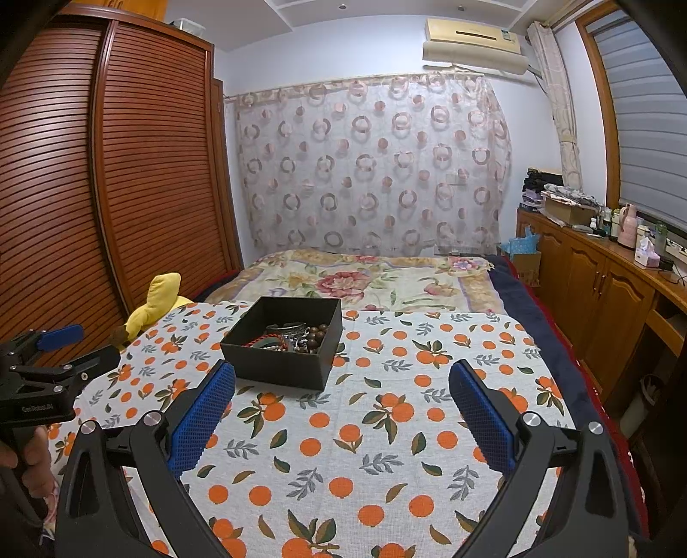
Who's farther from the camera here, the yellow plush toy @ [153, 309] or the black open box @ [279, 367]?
yellow plush toy

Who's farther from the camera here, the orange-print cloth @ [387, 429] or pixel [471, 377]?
orange-print cloth @ [387, 429]

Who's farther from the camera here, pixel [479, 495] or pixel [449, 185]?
pixel [449, 185]

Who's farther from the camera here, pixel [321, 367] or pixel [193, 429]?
pixel [321, 367]

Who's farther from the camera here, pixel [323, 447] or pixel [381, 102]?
pixel [381, 102]

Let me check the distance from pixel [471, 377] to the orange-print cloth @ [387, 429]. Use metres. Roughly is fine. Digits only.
0.18

